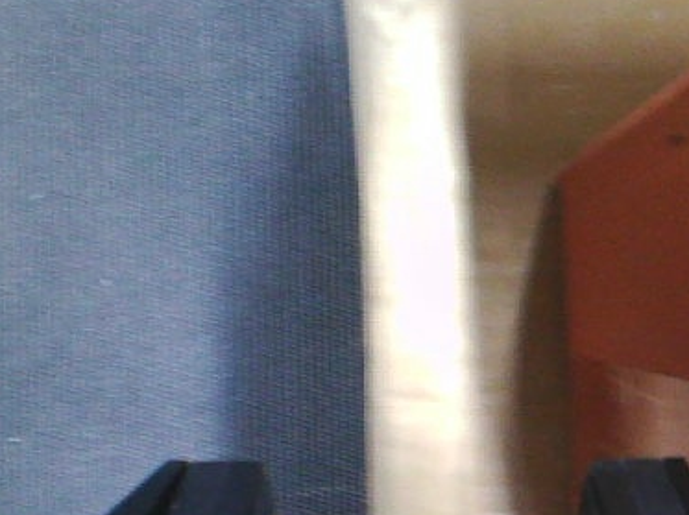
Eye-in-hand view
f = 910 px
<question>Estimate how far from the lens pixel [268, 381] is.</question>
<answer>11.1 inches.</answer>
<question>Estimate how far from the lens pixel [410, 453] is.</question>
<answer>3.9 inches.</answer>
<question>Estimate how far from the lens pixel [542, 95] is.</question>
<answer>11.2 inches.</answer>
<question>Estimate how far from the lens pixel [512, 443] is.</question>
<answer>10.9 inches.</answer>
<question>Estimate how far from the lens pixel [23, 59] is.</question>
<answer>11.7 inches.</answer>
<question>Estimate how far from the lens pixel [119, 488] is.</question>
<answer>11.0 inches.</answer>
